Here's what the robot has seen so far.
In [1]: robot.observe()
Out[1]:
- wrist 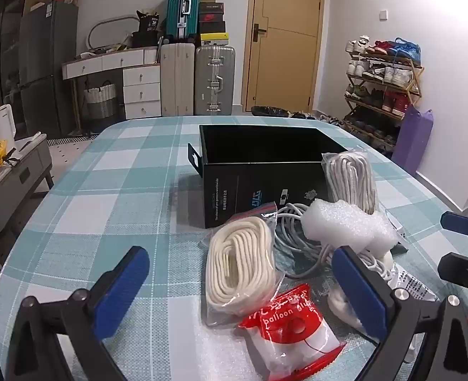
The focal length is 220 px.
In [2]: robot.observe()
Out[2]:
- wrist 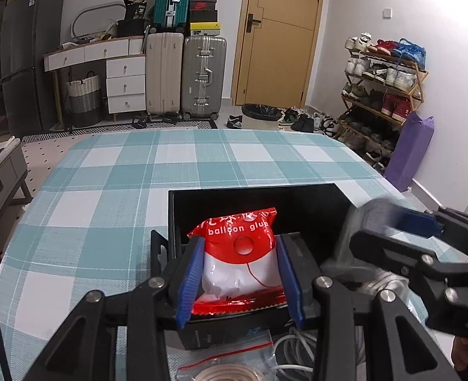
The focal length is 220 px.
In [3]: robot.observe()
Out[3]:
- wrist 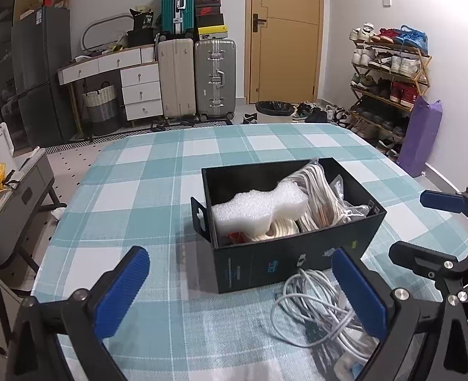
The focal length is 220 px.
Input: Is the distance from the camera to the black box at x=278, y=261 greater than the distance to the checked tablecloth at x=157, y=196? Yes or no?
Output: no
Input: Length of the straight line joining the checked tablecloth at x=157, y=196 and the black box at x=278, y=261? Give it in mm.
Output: 218
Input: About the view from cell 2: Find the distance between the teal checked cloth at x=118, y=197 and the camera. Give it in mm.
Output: 279
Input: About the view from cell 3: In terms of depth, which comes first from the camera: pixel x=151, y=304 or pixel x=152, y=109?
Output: pixel x=151, y=304
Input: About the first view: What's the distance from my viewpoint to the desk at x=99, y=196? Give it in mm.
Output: 254
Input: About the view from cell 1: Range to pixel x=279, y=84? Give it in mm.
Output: 2336
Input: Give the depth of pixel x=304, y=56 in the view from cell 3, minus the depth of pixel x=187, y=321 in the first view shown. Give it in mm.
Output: 1979
